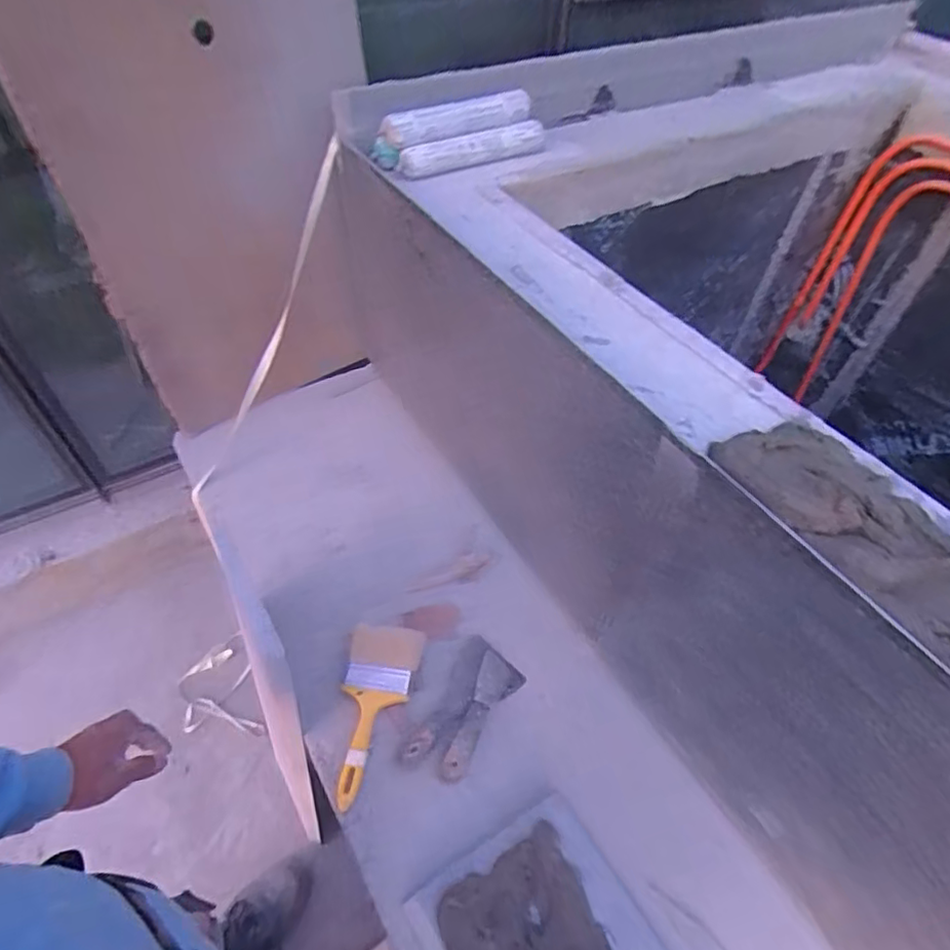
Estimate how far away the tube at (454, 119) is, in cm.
96.1
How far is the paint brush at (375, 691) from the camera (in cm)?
78.0
